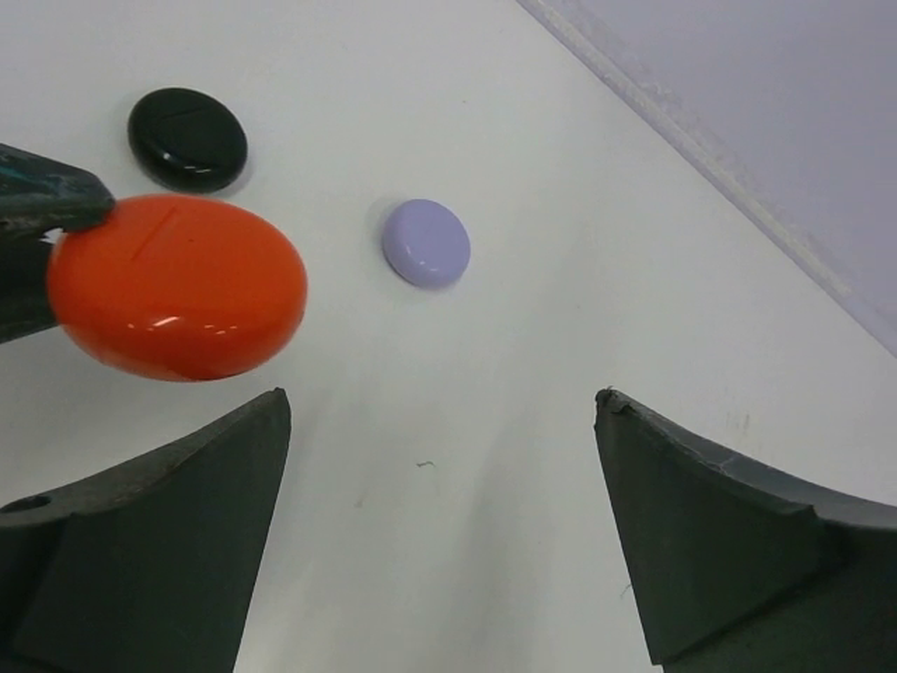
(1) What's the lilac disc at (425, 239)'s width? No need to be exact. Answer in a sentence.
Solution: Side to side, the width of the lilac disc at (425, 239) is about 5 cm.
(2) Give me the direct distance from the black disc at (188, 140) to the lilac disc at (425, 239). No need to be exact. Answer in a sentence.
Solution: The direct distance between the black disc at (188, 140) and the lilac disc at (425, 239) works out to 12 cm.
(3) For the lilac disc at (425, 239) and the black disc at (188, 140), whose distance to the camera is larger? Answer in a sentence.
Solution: From the camera's viewpoint, the farther of the lilac disc at (425, 239) and the black disc at (188, 140) is the lilac disc.
